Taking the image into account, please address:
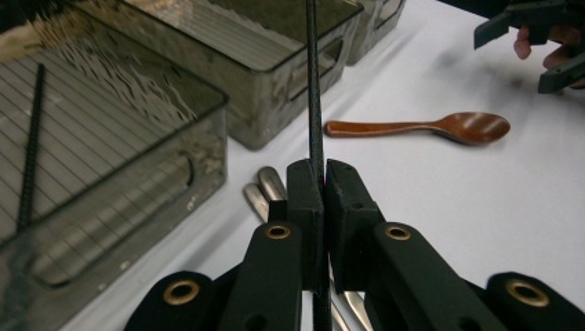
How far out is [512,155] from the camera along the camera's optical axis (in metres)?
0.284

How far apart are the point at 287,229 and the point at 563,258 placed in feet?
0.835

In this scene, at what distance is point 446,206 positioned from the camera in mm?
236

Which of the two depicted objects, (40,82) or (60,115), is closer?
(60,115)

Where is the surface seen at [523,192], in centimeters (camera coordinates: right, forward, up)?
(20.1, 25.5, -2.4)

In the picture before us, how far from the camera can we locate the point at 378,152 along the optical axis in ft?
0.867

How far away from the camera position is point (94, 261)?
0.494 ft

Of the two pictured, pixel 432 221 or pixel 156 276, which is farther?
pixel 432 221

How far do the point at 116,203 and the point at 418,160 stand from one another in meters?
0.233

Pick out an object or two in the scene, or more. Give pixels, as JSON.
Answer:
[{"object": "thin black chopstick", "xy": [315, 88]}]

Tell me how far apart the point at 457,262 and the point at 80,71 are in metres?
0.357

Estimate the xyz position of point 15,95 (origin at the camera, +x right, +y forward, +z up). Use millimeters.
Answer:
(-234, 252, 59)

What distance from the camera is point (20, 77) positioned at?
10.47 inches

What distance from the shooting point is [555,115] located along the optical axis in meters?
0.336

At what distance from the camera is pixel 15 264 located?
0.116m

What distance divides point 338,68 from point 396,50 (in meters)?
0.133

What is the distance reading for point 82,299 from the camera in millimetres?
156

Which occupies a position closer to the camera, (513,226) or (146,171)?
(146,171)
